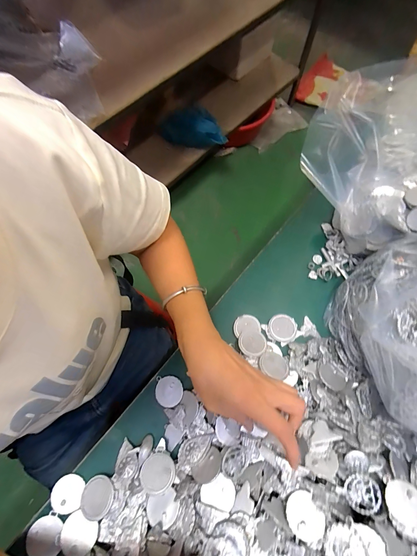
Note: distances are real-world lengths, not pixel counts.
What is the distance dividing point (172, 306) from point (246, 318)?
0.131m

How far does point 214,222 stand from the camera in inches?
51.12

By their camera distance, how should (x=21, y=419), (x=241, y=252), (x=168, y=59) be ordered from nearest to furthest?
(x=21, y=419) → (x=168, y=59) → (x=241, y=252)

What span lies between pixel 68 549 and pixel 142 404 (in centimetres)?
15.8

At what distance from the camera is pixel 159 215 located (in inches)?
12.71

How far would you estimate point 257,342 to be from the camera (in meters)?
0.374

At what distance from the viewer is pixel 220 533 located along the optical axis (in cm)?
26.2

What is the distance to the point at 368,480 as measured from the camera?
28.0 cm

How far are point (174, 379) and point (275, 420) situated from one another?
15.8cm

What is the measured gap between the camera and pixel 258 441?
31.7 centimetres

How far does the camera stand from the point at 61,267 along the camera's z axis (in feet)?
0.718

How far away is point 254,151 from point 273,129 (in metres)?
0.160

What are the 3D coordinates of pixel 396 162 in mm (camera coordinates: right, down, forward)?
(309, -190, 435)

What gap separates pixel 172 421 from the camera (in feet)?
1.109

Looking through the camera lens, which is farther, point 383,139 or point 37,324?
point 383,139

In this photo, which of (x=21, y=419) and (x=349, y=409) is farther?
(x=349, y=409)

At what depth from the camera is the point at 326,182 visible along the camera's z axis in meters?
0.391

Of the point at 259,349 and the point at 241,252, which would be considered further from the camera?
the point at 241,252

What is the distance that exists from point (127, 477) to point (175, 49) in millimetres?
1099

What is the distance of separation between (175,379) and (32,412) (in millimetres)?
162

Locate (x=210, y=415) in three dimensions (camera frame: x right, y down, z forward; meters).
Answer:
(0.003, 0.175, 0.334)

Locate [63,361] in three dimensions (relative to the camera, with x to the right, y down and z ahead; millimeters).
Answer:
(-135, 77, 245)

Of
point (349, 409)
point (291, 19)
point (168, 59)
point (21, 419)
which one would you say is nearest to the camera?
point (21, 419)
